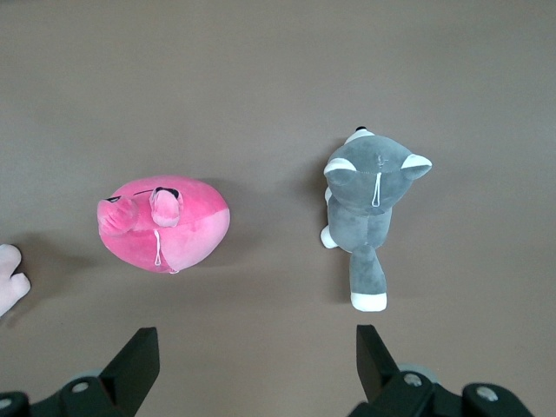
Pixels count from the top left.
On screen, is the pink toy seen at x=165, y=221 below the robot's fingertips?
No
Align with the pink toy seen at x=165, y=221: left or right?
Left
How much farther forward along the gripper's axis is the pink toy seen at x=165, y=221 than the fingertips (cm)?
24 centimeters
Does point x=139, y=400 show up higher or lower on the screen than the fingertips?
Lower
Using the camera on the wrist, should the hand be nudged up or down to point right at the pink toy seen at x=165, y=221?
Up
